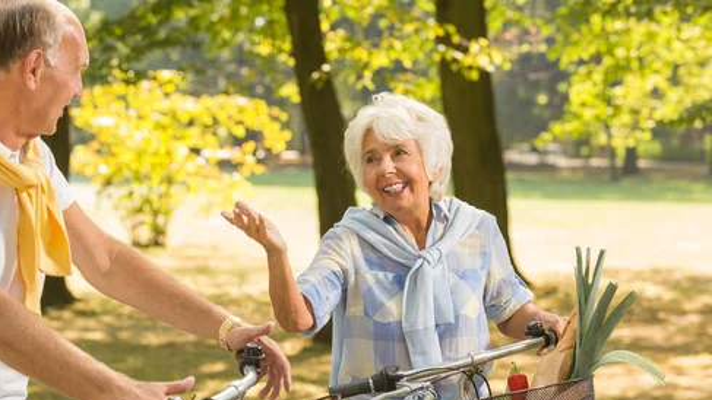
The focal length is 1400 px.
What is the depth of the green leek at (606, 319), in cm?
322.5
